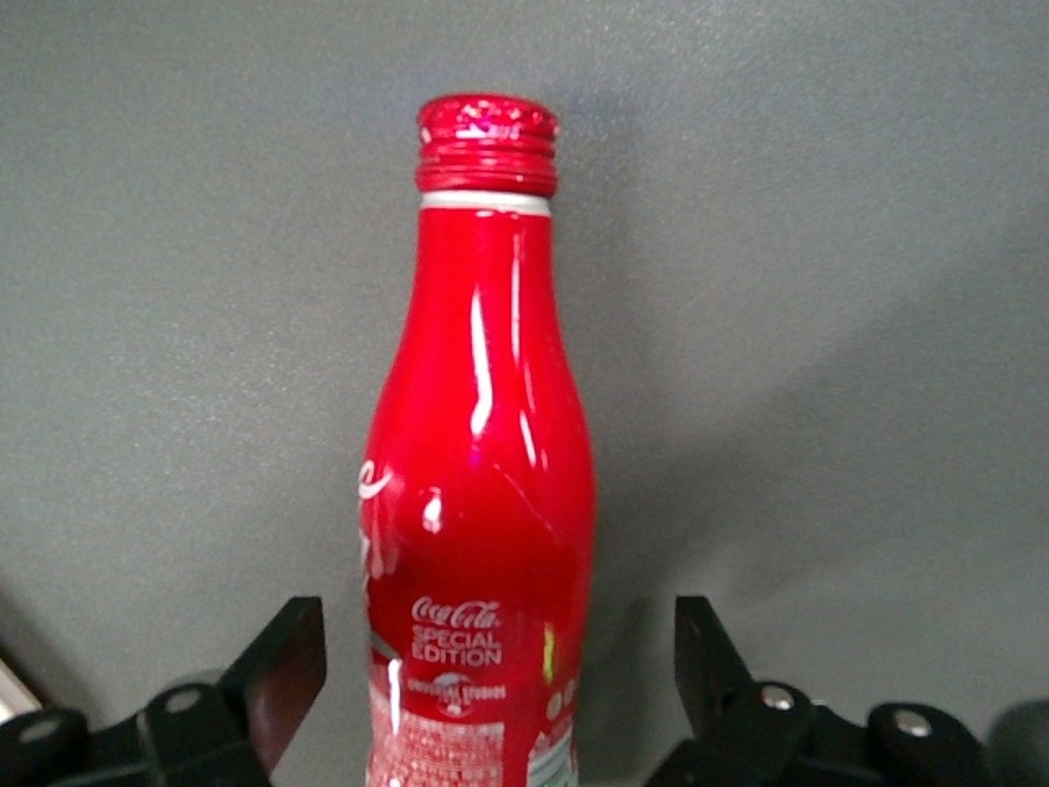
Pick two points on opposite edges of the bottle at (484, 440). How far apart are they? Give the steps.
True span: about 4.5 cm
Edge pixels: (367, 440), (589, 440)
Span in the image = 589 - 367 = 222 px
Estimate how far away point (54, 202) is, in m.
0.157
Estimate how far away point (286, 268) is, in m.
0.156
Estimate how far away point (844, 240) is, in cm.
14.6
